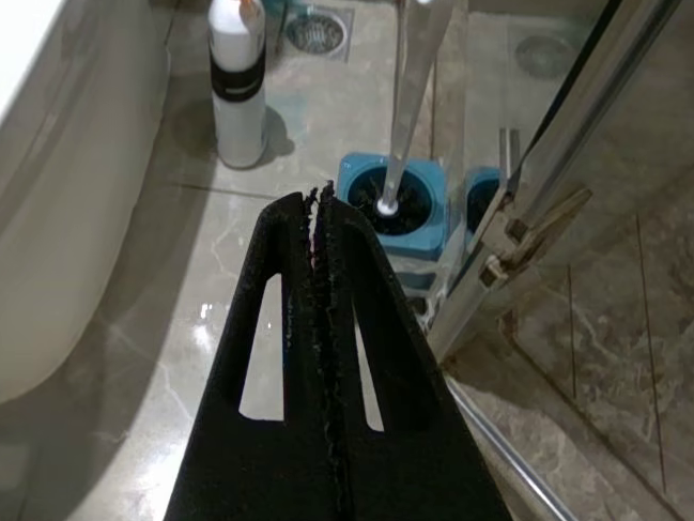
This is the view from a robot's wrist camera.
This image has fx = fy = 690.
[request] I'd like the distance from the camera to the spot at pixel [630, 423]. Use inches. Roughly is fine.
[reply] 30 in
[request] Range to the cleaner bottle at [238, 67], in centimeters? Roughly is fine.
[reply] 70 cm
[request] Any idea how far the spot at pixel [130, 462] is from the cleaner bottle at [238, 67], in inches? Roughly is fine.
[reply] 17 in
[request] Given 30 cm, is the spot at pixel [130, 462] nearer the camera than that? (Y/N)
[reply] N
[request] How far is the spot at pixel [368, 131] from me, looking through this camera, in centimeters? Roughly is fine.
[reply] 91 cm
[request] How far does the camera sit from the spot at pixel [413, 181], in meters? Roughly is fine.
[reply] 0.67 m
